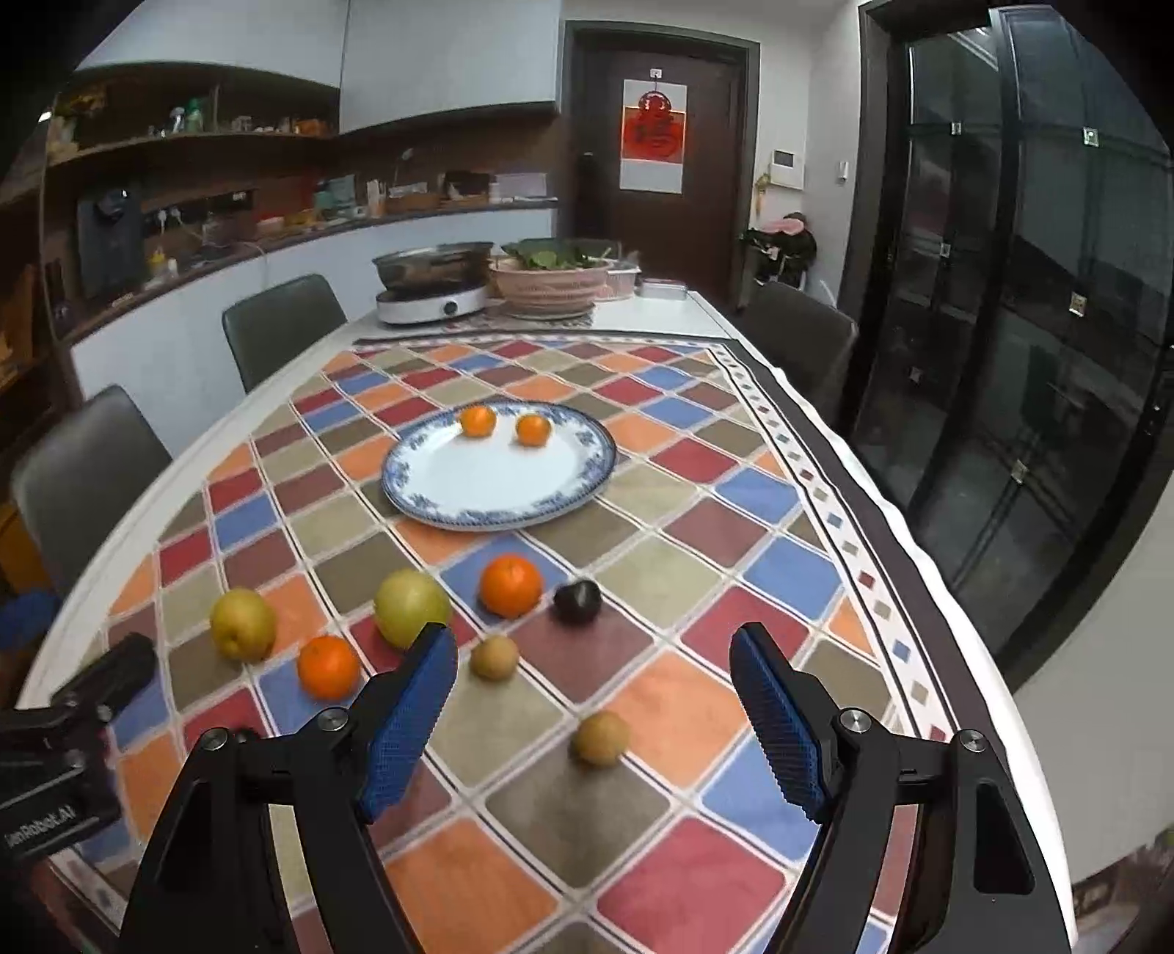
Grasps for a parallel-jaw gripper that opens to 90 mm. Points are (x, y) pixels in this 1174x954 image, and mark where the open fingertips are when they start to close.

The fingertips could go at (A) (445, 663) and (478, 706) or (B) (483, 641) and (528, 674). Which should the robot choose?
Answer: B

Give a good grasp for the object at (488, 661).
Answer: [[456, 673], [537, 656]]

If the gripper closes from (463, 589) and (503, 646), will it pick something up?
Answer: No

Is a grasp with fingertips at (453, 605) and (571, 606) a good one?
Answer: No

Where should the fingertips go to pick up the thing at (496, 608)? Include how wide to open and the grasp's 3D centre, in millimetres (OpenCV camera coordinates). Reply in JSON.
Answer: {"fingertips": [[461, 619], [561, 579]], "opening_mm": 71, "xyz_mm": [-52, 59, 280]}

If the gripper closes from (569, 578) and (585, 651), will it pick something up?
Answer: Yes

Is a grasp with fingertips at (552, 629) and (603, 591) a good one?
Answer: Yes

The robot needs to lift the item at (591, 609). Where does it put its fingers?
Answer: [[555, 633], [605, 591]]

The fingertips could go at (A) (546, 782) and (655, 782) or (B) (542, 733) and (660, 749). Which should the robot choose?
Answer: B

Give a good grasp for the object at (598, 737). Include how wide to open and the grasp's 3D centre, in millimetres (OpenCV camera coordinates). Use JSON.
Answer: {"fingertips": [[554, 738], [647, 749]], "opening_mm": 48, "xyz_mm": [3, 121, 208]}

